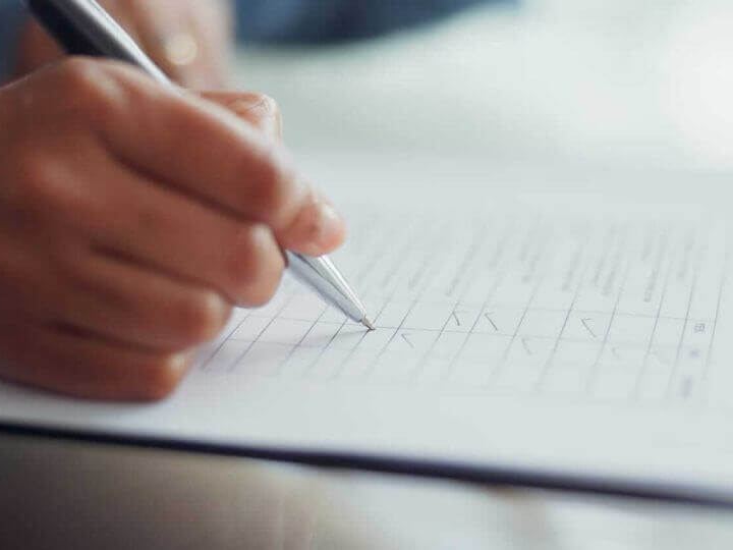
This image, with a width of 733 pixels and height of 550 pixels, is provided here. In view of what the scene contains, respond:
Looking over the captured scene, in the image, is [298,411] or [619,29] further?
[619,29]

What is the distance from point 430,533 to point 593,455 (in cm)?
9

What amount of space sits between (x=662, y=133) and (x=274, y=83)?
12.1 inches

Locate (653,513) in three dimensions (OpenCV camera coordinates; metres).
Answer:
(0.11, 0.09, 0.35)

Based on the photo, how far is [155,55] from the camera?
646 mm

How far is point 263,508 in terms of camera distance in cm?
33

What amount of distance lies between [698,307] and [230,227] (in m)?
0.18

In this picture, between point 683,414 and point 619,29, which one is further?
point 619,29

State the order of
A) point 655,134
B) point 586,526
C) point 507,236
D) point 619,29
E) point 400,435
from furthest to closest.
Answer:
point 619,29 > point 655,134 > point 507,236 > point 586,526 > point 400,435

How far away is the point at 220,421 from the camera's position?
285 millimetres

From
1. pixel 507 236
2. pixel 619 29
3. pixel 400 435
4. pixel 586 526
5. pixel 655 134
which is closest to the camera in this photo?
pixel 400 435

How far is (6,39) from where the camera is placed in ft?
2.34

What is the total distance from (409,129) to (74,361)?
1.35ft

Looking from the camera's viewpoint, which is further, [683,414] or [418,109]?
[418,109]

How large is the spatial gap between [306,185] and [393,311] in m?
0.08

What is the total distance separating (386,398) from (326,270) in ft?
0.22

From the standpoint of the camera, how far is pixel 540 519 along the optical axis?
343mm

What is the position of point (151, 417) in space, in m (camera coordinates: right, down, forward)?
(-0.07, 0.04, 0.29)

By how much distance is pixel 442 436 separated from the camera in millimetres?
272

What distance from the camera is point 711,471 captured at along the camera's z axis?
251 millimetres

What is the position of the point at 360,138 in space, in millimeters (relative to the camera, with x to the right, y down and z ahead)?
(-4, -95, 655)

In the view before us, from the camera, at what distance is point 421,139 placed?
0.65m

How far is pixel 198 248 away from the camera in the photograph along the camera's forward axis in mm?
286
